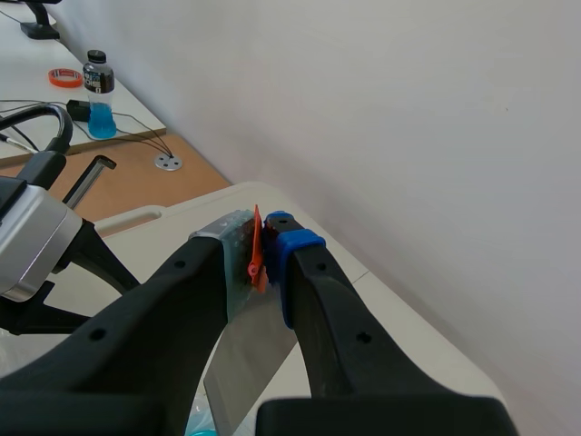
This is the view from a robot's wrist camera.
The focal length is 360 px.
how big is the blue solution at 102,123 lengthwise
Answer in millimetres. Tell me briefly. Around 93 mm, longest side.
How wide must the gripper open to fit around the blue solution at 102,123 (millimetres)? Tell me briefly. It measures about 60 mm.
